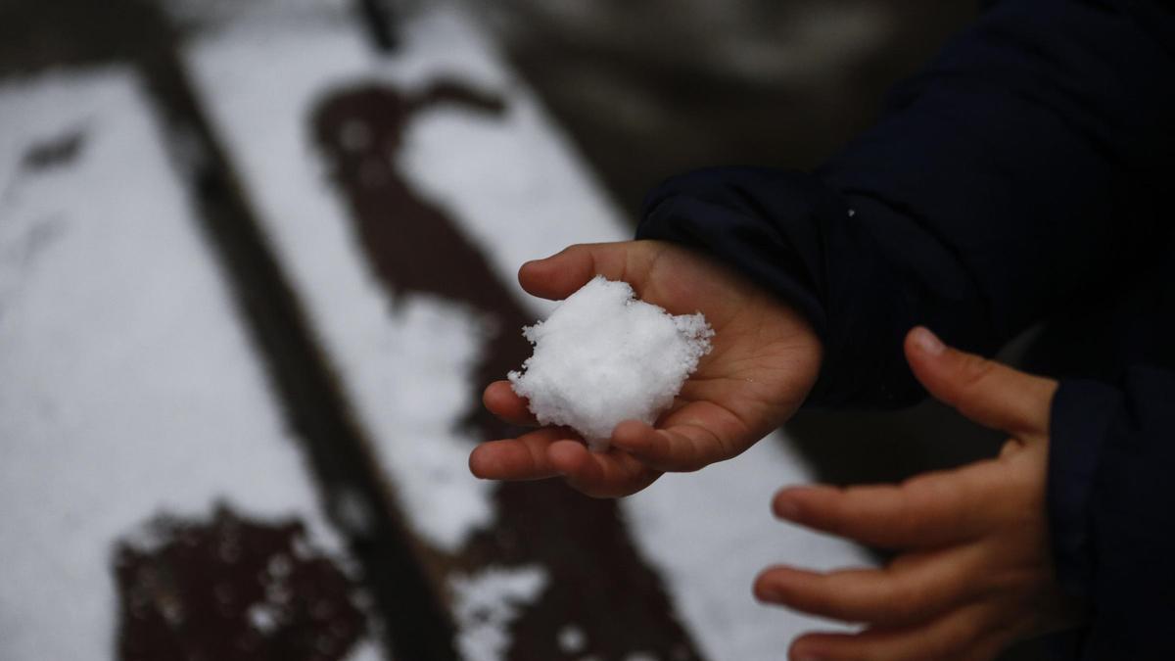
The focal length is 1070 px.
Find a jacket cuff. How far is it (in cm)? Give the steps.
Pixel: (1077, 477)
Opposite edges: (1068, 591), (1082, 380)
Apparent span = sqrt((1082 - 1068)^2 + (591 - 380)^2) = 211 px
Physical span ≈ 7.5 cm
Distance from the camera = focal length * physical span / apparent span = 1070 * 7.5 / 211 = 38.0 cm
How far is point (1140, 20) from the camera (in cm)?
51.6
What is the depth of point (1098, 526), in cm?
37.3
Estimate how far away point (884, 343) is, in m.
0.480
